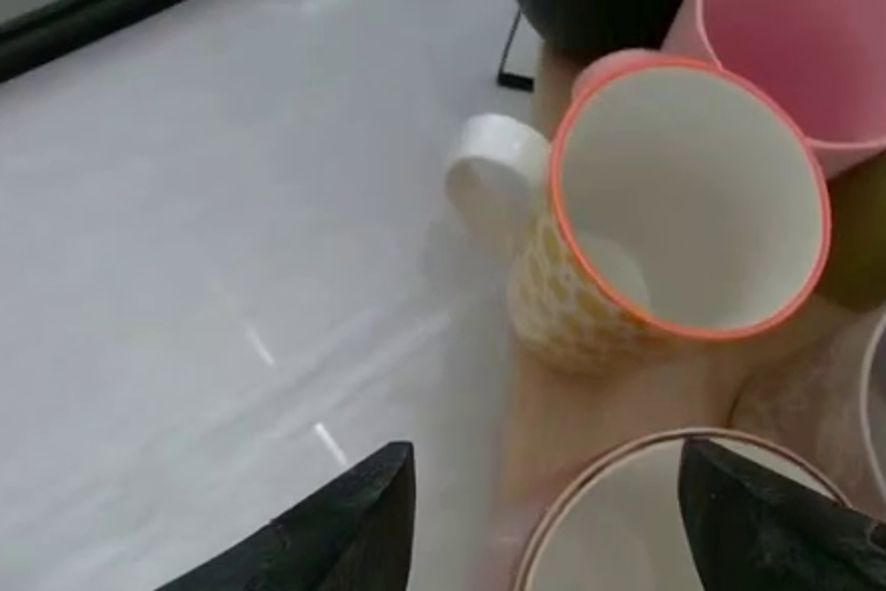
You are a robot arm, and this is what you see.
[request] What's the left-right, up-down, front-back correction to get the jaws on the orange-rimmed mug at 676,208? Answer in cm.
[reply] 5.5 cm right; 2.9 cm up; 13.9 cm forward
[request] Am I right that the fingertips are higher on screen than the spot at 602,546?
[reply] yes
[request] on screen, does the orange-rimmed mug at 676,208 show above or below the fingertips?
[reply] above
